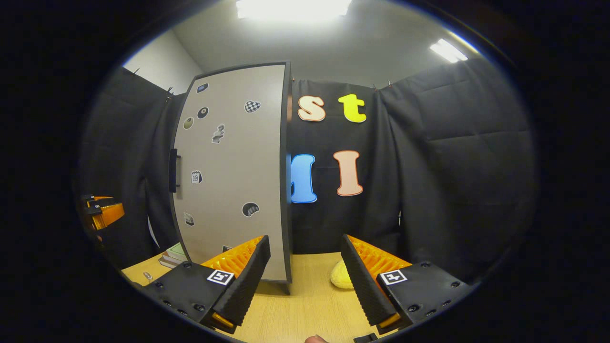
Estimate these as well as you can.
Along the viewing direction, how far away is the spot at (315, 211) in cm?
It's about 95.0 cm away.
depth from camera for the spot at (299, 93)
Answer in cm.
Maybe 104.2 cm.
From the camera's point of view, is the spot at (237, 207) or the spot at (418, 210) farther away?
The spot at (418, 210) is further.
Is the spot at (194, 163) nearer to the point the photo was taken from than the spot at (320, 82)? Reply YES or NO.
YES
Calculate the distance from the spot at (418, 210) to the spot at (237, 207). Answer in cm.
roughly 94.6 cm
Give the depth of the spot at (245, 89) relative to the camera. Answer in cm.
The camera is 40.3 cm from the spot at (245, 89).
